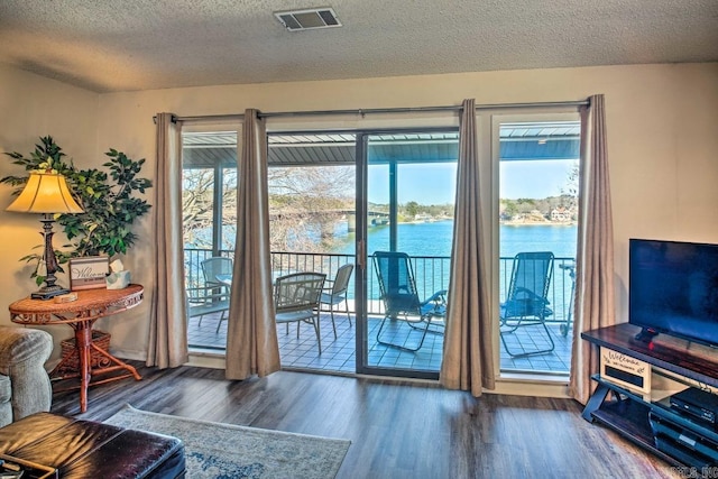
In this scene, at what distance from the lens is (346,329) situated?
166 inches

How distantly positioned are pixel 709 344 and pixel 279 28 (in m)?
3.14

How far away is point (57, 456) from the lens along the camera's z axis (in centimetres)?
141

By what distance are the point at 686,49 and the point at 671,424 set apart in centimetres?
239

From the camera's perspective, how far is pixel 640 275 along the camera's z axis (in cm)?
248

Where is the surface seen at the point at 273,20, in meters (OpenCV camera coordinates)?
(-0.51, -1.30, 2.22)

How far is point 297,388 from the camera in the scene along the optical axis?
2.98 m

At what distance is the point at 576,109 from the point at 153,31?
9.73ft

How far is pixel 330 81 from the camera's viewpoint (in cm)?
312

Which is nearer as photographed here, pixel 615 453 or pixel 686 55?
pixel 615 453

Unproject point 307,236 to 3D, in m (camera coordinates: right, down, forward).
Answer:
(-0.51, -0.03, 3.74)

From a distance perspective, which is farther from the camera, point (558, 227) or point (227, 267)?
point (227, 267)

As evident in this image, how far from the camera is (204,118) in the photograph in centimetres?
326

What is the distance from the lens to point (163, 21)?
2.24 m

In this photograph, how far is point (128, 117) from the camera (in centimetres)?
350

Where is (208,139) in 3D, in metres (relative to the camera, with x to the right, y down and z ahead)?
(-1.40, -0.93, 3.48)

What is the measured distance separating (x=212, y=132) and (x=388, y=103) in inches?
63.3

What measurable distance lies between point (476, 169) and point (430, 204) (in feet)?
1.63

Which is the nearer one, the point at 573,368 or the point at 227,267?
the point at 573,368

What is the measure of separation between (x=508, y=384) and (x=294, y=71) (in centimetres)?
298

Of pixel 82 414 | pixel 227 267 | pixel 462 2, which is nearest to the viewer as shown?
pixel 462 2

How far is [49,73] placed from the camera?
10.1 feet

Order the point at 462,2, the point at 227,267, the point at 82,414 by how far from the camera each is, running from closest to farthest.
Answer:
the point at 462,2
the point at 82,414
the point at 227,267
